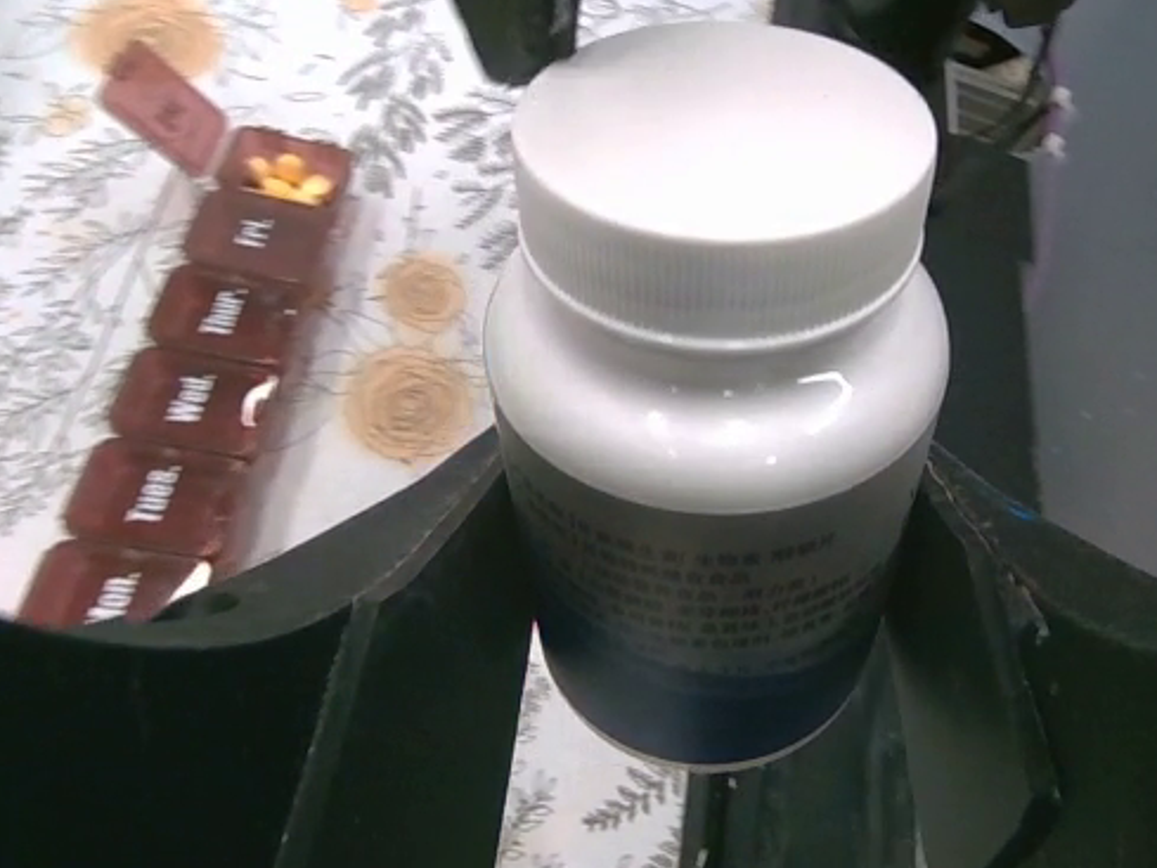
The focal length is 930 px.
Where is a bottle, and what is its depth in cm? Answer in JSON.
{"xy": [720, 334], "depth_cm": 7.6}
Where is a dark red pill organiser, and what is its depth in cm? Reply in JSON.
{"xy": [162, 512], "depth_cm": 24.4}
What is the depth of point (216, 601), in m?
0.073
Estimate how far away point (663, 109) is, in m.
0.084
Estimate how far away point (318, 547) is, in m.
0.089
